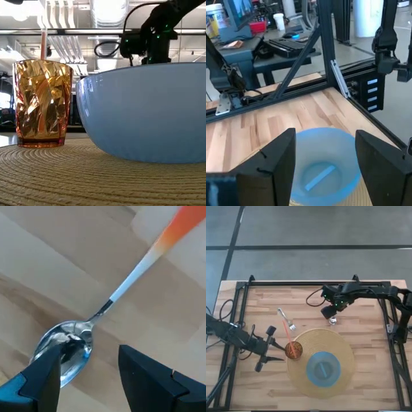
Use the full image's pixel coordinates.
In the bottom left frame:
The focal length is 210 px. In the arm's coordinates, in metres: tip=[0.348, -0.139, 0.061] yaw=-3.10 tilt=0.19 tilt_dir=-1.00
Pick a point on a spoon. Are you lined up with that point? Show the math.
Spoon: at (69, 348)
Spot straight below the gripper: (94, 327)
Error right in the picture ≈ -0.019 m
Error up in the picture ≈ -0.014 m
Picture right, in the arm's axes = (cos(yaw), sin(yaw)) = (cos(-3.10), sin(-3.10)) = (-0.999, -0.042)
Picture up, in the arm's axes = (-sin(yaw), cos(yaw)) = (0.042, -0.999)
Move = error right × picture right + error up × picture up = -0.019 × (-0.999, -0.042) + (-0.014) × (0.042, -0.999) = (0.018, 0.015) m
Goal = tip + move = (0.348, -0.139) + (0.018, 0.015) = (0.366, -0.124) m
Length of the move = √(0.018² + 0.015²) = 0.023 m
Lined up (within 0.02 m)? 0.023 ≥ 0.02, so no
